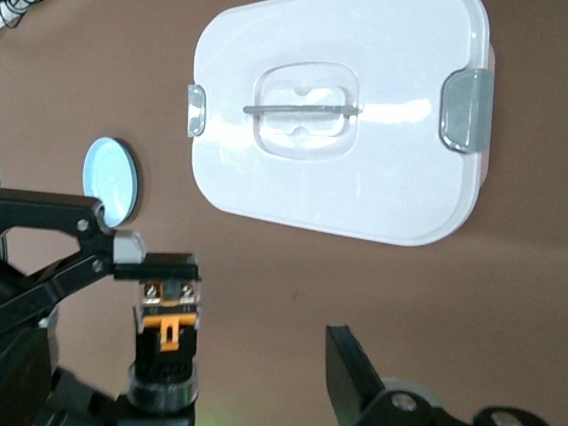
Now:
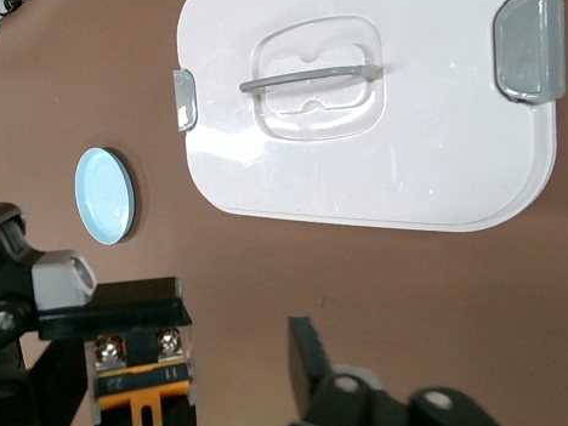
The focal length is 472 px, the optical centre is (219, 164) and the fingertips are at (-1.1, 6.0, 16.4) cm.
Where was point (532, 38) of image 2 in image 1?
[467, 104]
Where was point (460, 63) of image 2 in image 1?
[415, 114]
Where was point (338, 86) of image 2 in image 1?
[322, 119]
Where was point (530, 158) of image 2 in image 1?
[458, 194]
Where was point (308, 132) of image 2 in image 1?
[295, 152]
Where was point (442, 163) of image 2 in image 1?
[394, 190]
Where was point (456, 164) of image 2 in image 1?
[405, 192]
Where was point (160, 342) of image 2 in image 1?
[182, 290]
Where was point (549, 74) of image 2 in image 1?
[476, 133]
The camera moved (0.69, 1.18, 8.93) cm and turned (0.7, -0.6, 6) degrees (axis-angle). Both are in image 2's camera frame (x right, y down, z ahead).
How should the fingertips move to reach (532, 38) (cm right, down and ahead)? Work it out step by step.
Same point in image 1: (467, 104)
Lens distortion: small
Without the rotation = (467, 104) rotated by (-0.7, 0.6, -6) degrees = (465, 84)
Parallax in x = 465 - 532 = -67 px
Pixels from centre = 465 - 219 = 246 px
Depth = (focal length * move right - pixels from centre * move ahead) / parallax = (472 * 0.69 - 246 * 8.93) / (-67) = (325.68 - 2196.78) / (-67) = -1871.1 / (-67) = 27.9 cm
Right of the camera ≈ 18.8 cm
Down from the camera ≈ -7.6 cm
From the fingertips = (right, down, depth) - fingertips = (18.8, -7.6, 27.9) - (-1.1, 6.0, 16.4) = (19.9, -13.6, 11.5) cm
Between the fingers? no
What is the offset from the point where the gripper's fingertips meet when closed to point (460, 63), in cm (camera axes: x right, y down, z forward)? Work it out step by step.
Same point in image 1: (415, 114)
Lens distortion: small
Without the rotation = (415, 114) rotated by (-0.7, 0.6, -6) degrees = (414, 99)
Parallax in x = 414 - 460 = -46 px
Pixels from centre = 414 - 219 = 195 px
Depth = (focal length * move right - pixels from centre * move ahead) / parallax = (472 * 0.69 - 195 * 8.93) / (-46) = (325.68 - 1741.35) / (-46) = -1415.67 / (-46) = 30.8 cm
Right of the camera ≈ 16.0 cm
Down from the camera ≈ -6.6 cm
From the fingertips = (right, down, depth) - fingertips = (16.0, -6.6, 30.8) - (-1.1, 6.0, 16.4) = (17.1, -12.6, 14.4) cm
Between the fingers? no
